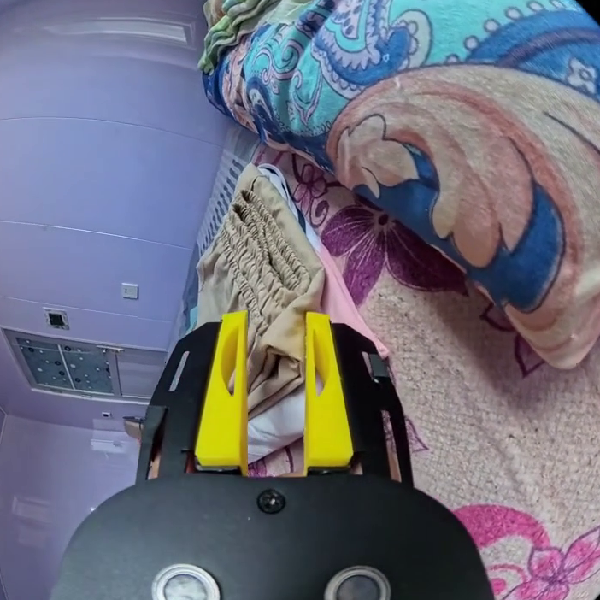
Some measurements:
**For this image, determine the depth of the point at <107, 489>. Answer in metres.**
Roughly 1.535 metres.

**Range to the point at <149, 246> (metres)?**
Approximately 1.089 metres.

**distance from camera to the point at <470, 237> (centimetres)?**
The depth is 7.0 centimetres.

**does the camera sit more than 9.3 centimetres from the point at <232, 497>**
Nope.

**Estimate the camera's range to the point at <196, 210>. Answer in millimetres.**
Close to 1073 millimetres.

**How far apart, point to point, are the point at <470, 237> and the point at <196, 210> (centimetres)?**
~122.3 centimetres

